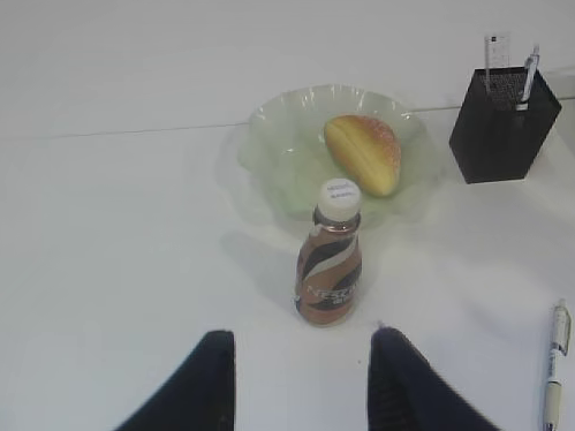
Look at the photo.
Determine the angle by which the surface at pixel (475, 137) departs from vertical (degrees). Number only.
0
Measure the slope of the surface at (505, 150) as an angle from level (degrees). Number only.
90
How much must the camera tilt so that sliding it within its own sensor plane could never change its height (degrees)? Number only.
39
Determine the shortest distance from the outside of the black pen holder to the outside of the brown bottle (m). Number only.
0.228
